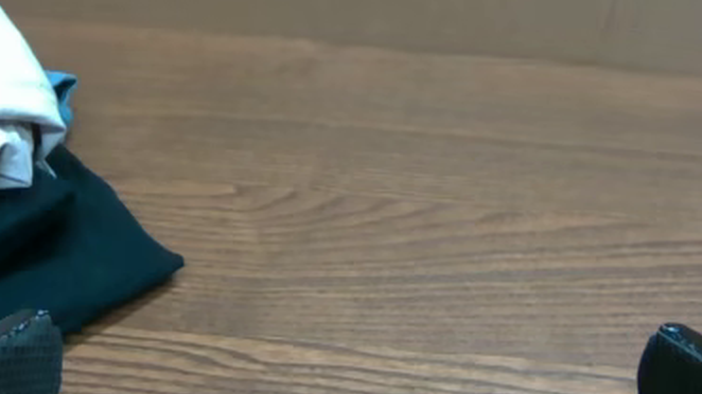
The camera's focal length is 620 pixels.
Is the black garment at column 44, row 247 left or right of the gripper, and by how much? (Unit: metres) Roughly is fine. Left 0.15 meters.
Would the black garment at column 44, row 247 remain out ahead of the end effector after it moves 0.1 meters forward? Yes or no? Yes.
